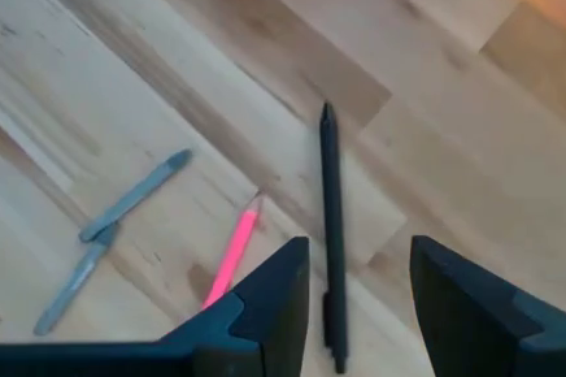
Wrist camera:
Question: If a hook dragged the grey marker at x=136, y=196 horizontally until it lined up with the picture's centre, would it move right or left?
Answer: right

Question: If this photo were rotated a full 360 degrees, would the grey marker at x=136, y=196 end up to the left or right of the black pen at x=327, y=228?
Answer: left

